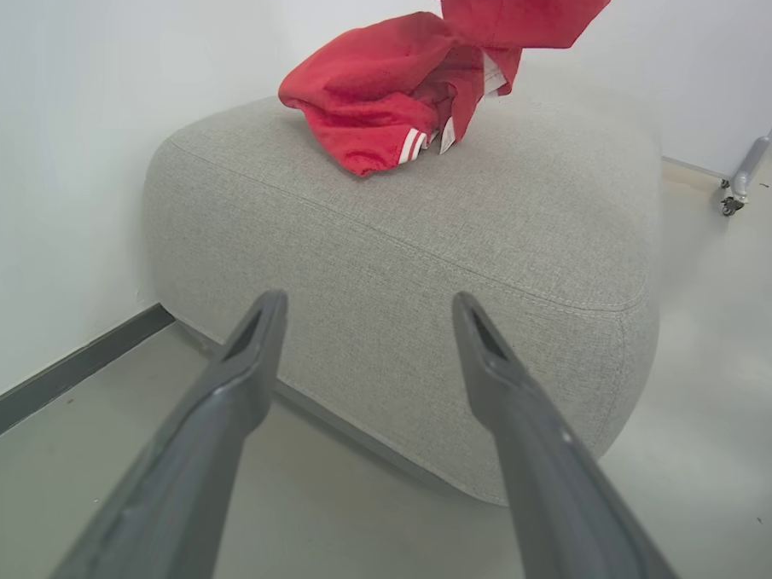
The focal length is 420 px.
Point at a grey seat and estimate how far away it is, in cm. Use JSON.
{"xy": [414, 246], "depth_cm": 34.9}
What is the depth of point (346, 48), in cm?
39.3
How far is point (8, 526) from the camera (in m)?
0.427
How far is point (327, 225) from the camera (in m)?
0.373
